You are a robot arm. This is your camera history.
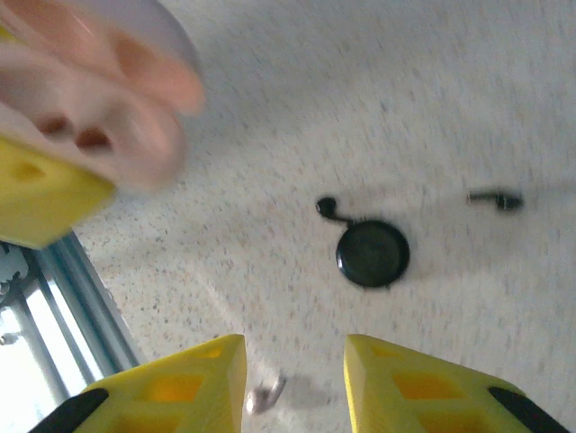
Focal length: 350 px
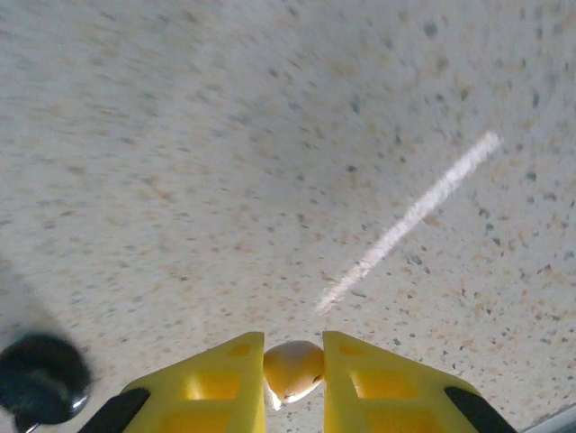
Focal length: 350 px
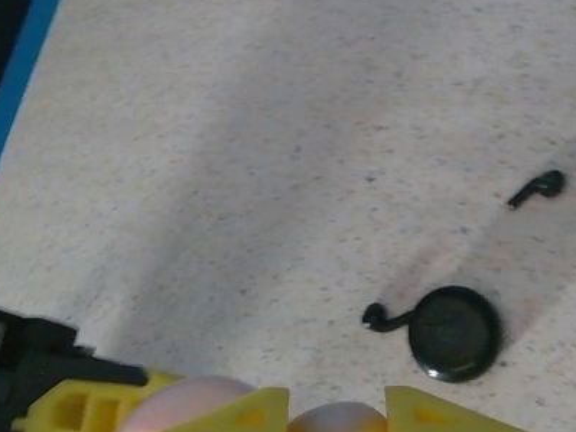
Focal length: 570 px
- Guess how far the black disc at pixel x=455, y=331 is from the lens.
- ~27.9 centimeters
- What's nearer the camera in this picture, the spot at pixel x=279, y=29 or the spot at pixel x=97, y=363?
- the spot at pixel x=97, y=363
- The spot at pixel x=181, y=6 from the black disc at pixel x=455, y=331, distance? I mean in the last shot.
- ~39.5 centimeters
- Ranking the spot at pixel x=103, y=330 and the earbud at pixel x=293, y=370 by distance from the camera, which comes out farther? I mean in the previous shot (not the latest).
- the spot at pixel x=103, y=330
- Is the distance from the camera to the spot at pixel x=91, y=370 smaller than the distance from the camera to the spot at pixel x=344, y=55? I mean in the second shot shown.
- no
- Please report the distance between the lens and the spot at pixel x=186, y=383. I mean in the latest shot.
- ~15.2 centimeters
